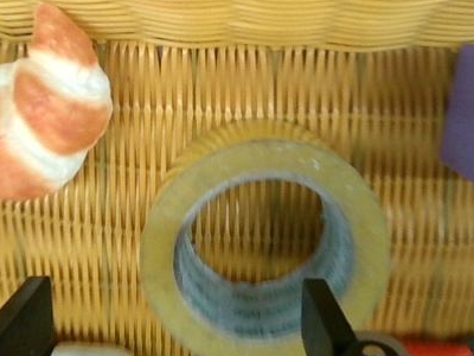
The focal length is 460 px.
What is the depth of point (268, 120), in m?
0.239
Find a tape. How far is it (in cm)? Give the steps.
Position in the image: (242, 325)
Opposite edges: (156, 312), (361, 178)
Size in pixels = √((361 - 156)² + (312 - 178)²) = 245 px
True size ≈ 11.2 cm
Distance from the camera = focal length · true size / size in pixels = 460 · 11.2 / 245 = 21.0 cm
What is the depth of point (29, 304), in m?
0.134
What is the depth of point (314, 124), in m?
0.241
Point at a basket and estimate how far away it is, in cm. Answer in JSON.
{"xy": [207, 45], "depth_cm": 23.4}
